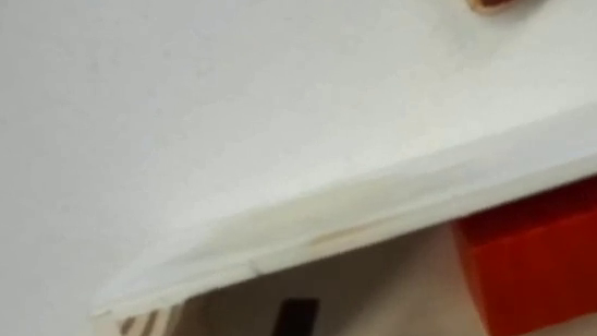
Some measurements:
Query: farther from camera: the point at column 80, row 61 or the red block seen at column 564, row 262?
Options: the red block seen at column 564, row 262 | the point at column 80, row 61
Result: the point at column 80, row 61
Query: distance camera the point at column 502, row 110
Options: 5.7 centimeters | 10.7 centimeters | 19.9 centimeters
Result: 19.9 centimeters
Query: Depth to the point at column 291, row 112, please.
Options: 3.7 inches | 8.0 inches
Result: 8.0 inches
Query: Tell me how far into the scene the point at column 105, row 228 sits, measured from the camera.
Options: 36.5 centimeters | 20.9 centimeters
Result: 20.9 centimeters
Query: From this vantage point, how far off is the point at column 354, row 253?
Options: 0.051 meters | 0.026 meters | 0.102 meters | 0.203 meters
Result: 0.203 meters
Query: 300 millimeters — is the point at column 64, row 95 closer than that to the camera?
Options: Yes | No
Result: Yes
